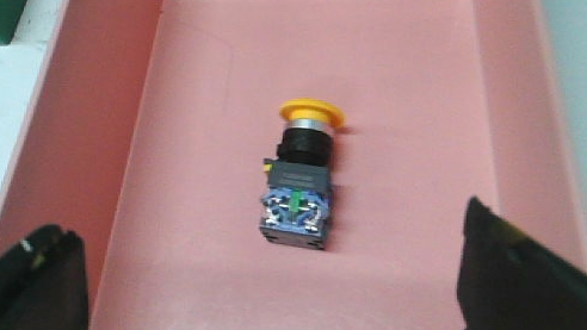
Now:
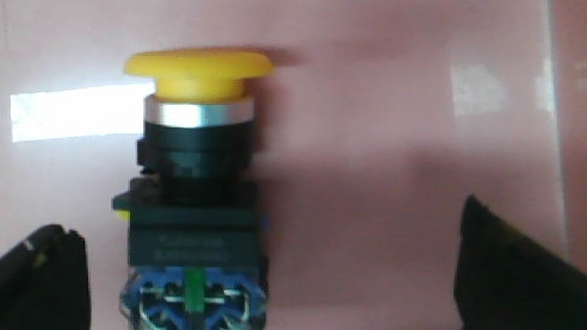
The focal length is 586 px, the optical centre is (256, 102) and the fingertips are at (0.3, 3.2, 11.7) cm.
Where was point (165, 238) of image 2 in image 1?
[285, 174]
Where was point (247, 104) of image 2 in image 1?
[332, 130]
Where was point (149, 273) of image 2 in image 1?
[275, 190]
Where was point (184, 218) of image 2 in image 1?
[295, 168]
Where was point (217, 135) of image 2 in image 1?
[316, 133]
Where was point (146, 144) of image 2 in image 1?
[281, 143]
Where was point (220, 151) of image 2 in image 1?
[316, 140]
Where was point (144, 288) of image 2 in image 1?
[271, 198]
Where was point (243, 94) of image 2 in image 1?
[331, 125]
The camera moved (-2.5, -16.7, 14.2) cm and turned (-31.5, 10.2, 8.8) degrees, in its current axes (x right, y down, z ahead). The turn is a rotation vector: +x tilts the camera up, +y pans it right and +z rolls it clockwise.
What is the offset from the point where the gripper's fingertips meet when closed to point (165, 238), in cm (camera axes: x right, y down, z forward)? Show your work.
In image 1: (285, 174)
Lens distortion: small
With the camera's turn undone = (285, 174) rotated by (31.5, -10.2, -8.8) degrees = (160, -162)
Parallax in y = -162 - 238 = -400 px
Pixels from centre = -162 - 102 = -264 px
Depth = (focal length * move down - pixels from centre * move ahead) / parallax = (586 * (-16.7) - (-264) * 14.2) / (-400) = (-9786.2 - (-3748.8)) / (-400) = -6037.4 / (-400) = 15.1 cm
Right of the camera = (x - centre x) * depth / focal length = (165 - 256) * 15.1 / 586 = -2.3 cm
Down from the camera = (y - centre y) * depth / focal length = (238 - 102) * 15.1 / 586 = 3.5 cm
From the fingertips = (right, down, depth) - fingertips = (-2.3, 3.5, 15.1) - (0.3, 3.2, 11.7) = (-2.6, 0.3, 3.4) cm
Would the fingertips close on that exact spot? no
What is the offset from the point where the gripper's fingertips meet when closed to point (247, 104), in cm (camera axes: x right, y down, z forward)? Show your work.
In image 1: (332, 130)
Lens distortion: small
With the camera's turn undone = (332, 130) rotated by (31.5, -10.2, -8.8) degrees = (204, -224)
Parallax in y = -224 - 104 = -328 px
Pixels from centre = -224 - 102 = -326 px
Depth = (focal length * move down - pixels from centre * move ahead) / parallax = (586 * (-16.7) - (-326) * 14.2) / (-328) = (-9786.2 - (-4629.2)) / (-328) = -5157 / (-328) = 15.7 cm
Right of the camera = (x - centre x) * depth / focal length = (247 - 256) * 15.7 / 586 = -0.2 cm
Down from the camera = (y - centre y) * depth / focal length = (104 - 102) * 15.7 / 586 = 0.1 cm
From the fingertips = (right, down, depth) - fingertips = (-0.2, 0.1, 15.7) - (0.3, 3.2, 11.7) = (-0.5, -3.1, 4.0) cm
Would the fingertips close on that exact spot? no
